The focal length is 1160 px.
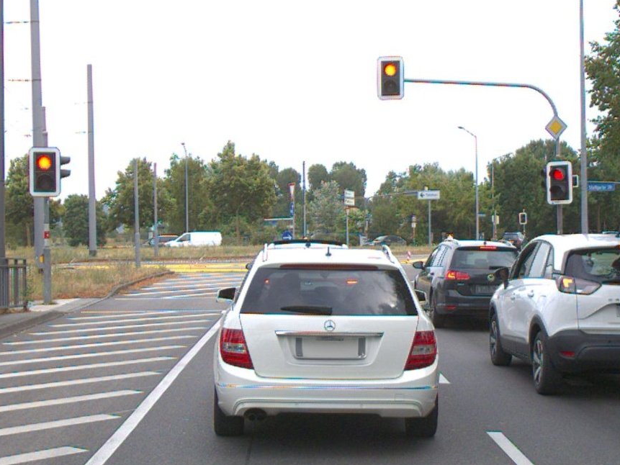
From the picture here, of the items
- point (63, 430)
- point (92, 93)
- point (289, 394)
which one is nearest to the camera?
point (289, 394)

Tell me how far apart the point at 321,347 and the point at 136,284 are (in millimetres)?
23549

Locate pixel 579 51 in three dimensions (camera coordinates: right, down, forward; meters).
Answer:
(7.95, -5.09, 34.26)

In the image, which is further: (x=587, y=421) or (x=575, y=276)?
(x=575, y=276)

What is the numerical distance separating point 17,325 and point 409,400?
11.2m

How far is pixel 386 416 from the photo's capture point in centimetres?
824

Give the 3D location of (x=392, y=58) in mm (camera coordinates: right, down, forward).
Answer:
(1986, -4015, 28172)

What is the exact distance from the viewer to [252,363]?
8349 mm

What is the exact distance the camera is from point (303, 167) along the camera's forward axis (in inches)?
1593

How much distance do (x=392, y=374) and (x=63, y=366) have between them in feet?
21.6

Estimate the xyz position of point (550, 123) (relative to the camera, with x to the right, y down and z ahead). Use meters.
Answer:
(5.83, -2.53, 28.14)

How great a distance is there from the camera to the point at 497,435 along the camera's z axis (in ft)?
29.9

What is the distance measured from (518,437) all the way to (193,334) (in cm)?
949

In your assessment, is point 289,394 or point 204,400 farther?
point 204,400

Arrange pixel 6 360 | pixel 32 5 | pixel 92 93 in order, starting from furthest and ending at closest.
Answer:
pixel 92 93, pixel 32 5, pixel 6 360

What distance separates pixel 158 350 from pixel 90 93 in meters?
40.2

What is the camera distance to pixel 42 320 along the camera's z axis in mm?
19980

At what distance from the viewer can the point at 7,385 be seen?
39.8ft

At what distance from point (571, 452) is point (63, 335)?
11.0 metres

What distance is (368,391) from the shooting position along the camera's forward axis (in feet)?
27.0

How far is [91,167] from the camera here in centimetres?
5431

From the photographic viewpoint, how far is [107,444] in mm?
8599

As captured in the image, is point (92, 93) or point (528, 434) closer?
point (528, 434)
